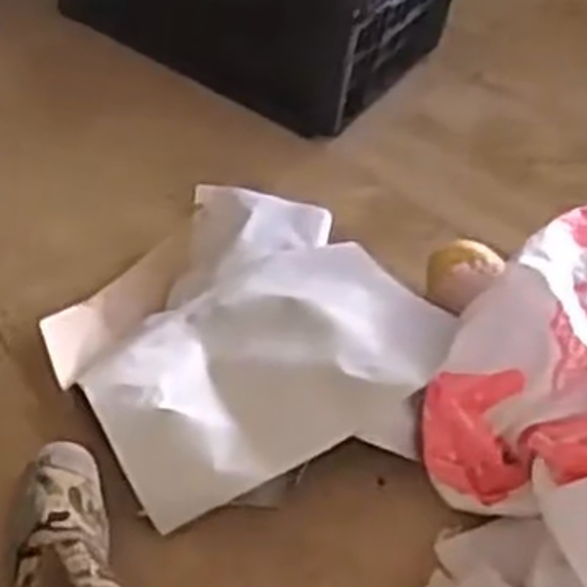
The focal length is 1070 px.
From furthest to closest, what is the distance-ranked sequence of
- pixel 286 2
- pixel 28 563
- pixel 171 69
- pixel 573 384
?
pixel 171 69
pixel 286 2
pixel 573 384
pixel 28 563

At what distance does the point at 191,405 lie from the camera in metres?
1.029

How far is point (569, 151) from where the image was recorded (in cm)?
150.8

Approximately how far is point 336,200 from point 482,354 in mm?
412

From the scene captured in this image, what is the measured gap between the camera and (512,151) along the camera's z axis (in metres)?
1.486

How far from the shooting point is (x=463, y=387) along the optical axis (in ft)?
3.358

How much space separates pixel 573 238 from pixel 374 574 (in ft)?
1.188

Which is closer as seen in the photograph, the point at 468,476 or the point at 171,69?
the point at 468,476

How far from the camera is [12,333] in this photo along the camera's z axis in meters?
1.144

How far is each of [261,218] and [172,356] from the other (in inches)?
10.00

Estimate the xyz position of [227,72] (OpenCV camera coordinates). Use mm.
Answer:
(-89, -295, 1427)

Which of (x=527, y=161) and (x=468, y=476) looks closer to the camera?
(x=468, y=476)

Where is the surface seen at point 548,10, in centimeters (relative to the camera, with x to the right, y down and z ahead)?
(40.2, -45.0, 174.7)

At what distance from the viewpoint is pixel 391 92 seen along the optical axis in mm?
1529

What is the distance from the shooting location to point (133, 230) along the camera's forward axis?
1.258m

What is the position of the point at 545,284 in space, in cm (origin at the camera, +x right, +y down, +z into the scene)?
(22.4, -0.9, 100.1)

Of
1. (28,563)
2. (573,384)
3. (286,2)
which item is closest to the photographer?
(28,563)

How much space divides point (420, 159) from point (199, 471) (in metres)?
0.614

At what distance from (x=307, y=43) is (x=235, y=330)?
430 millimetres

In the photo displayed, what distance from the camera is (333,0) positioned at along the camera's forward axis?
4.190 feet

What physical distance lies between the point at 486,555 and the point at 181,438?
29.1 centimetres

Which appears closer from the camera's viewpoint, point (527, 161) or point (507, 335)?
point (507, 335)

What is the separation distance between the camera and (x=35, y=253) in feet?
4.009
